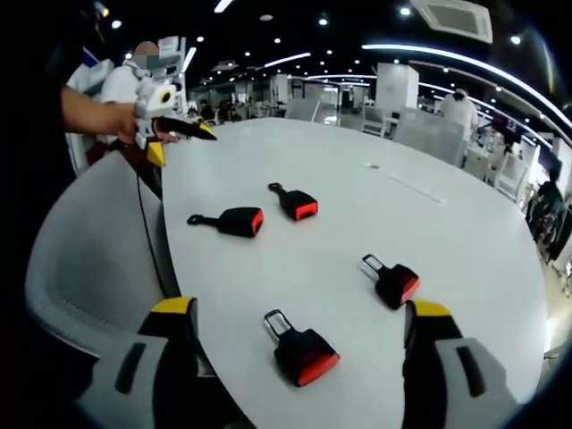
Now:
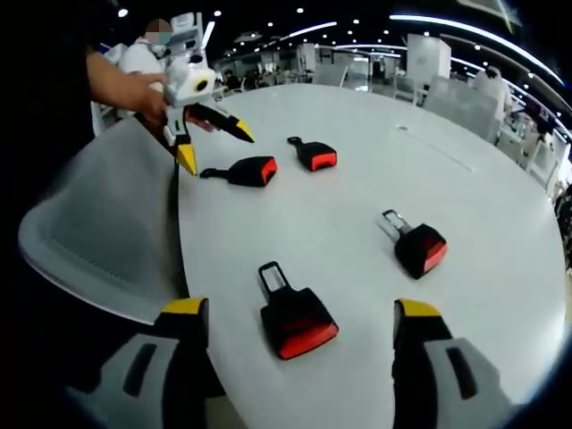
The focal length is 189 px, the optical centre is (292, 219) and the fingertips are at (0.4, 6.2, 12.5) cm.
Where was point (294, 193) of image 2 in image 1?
[281, 243]
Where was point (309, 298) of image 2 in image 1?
[313, 337]
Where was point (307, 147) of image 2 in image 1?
[290, 196]
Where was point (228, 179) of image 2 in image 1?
[217, 227]
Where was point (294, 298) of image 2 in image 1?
[300, 338]
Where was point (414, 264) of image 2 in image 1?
[392, 298]
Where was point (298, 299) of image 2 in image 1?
[304, 339]
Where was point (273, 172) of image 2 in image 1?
[261, 223]
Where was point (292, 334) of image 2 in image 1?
[303, 365]
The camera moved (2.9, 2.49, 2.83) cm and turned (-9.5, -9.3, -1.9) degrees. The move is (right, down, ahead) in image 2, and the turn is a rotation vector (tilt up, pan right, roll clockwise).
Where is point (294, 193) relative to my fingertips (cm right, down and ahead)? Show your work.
Same point in image 1: (281, 243)
Lens distortion: small
Corrected for the turn = (281, 243) rotated by (9.5, 9.3, 1.9) degrees = (312, 212)
Shift in y = 212 − 193 = 19 px
Pixels from centre = 212 − 219 = -7 px
Depth = (focal length × move down − pixels from centre × move ahead) / shift = (189 × 2.49 − (-7) × 2.83) / 19 = (470.61 − (-19.81)) / 19 = 490.42 / 19 = 25.8 cm
Right of the camera = (x − centre x) × depth / focal length = (294 − 292) × 25.8 / 189 = 0.3 cm
Down from the camera = (y − centre y) × depth / focal length = (193 − 219) × 25.8 / 189 = -3.5 cm
Offset = (right, down, depth) − fingertips = (0.3, -3.5, 25.8) − (0.4, 6.2, 12.5) = (-0.1, -9.7, 13.3) cm
Between the fingers? no
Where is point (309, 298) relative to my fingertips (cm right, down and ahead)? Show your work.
Same point in image 1: (313, 337)
Lens distortion: significant, but it mostly cancels in the depth
Corrected for the turn = (313, 337) rotated by (9.5, 9.3, 1.9) degrees = (339, 301)
Shift in x = 339 − 309 = 30 px
Pixels from centre = 339 − 292 = 47 px
Depth = (focal length × move right − pixels from centre × move ahead) / shift = (189 × 2.9 − 47 × 2.83) / 30 = (548.1 − 133.01) / 30 = 415.09 / 30 = 13.8 cm
Right of the camera ≈ 1.3 cm
Down from the camera ≈ 6.2 cm
Offset = (right, down, depth) − fingertips = (1.3, 6.2, 13.8) − (0.4, 6.2, 12.5) = (0.9, 0.0, 1.3) cm
Between the fingers? maybe
